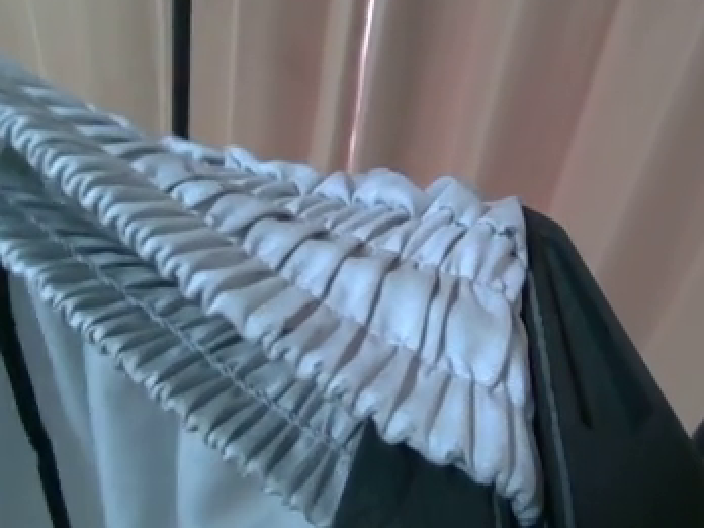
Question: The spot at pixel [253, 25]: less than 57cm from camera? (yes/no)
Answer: no

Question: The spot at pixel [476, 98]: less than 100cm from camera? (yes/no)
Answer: yes

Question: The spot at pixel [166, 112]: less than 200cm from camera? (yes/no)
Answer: yes

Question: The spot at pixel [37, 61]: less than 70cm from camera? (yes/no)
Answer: no

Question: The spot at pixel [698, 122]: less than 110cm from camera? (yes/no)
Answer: yes

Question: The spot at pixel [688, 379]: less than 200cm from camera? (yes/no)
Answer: yes

